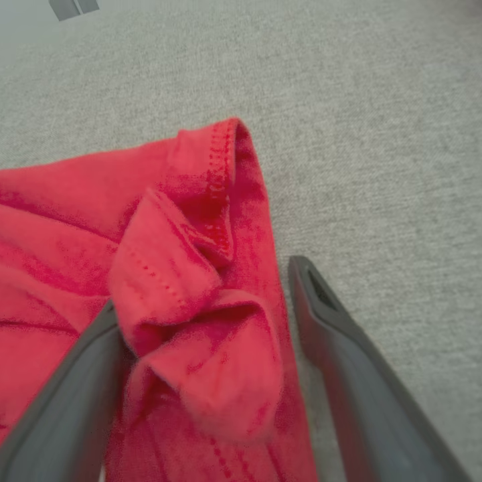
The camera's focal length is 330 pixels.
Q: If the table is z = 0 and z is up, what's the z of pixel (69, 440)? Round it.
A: about 3 cm
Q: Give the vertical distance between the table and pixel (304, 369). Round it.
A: about 0 cm
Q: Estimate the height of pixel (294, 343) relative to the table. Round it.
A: about 0 cm
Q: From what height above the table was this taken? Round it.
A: about 9 cm
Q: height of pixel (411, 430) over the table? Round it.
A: about 2 cm
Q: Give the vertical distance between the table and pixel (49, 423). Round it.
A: about 3 cm
